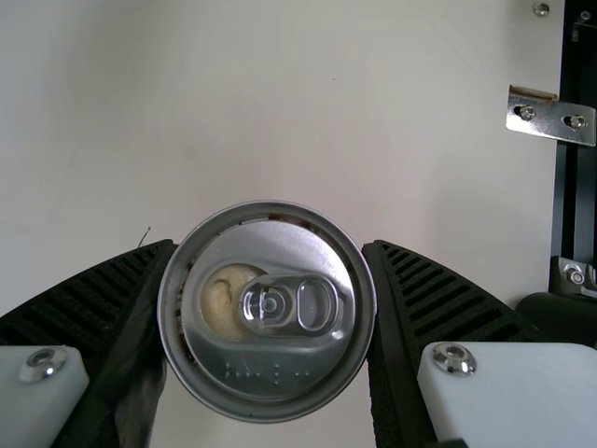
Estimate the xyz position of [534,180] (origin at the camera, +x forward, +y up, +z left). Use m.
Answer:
(0.267, 0.028, -0.175)

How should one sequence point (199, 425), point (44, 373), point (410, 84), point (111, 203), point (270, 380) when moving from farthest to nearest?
point (410, 84) → point (111, 203) → point (199, 425) → point (270, 380) → point (44, 373)

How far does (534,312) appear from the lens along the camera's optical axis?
0.225 m

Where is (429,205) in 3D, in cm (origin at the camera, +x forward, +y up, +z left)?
(25.9, 0.9, -9.3)

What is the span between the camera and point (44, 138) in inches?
10.34

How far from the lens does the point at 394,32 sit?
29.3cm

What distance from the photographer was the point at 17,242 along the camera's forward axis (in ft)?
0.803

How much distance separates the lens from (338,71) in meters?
0.282

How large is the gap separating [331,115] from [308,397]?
8.65 inches

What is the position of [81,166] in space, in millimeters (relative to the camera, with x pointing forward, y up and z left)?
(258, 37, 155)

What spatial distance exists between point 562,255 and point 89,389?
299 millimetres

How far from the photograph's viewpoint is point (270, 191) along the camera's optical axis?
0.258 meters

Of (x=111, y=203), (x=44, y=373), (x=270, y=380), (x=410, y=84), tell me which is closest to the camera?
(x=44, y=373)

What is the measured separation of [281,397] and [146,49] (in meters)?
0.284

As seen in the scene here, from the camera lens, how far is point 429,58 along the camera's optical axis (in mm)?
288

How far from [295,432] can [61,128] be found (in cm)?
26.6

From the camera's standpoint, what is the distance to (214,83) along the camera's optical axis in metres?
0.277

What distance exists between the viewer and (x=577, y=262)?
25.5 cm

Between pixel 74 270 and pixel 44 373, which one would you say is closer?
pixel 44 373

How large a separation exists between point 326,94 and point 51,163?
206 mm

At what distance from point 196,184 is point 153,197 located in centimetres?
3.1

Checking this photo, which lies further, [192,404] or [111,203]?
[111,203]

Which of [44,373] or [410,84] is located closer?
[44,373]
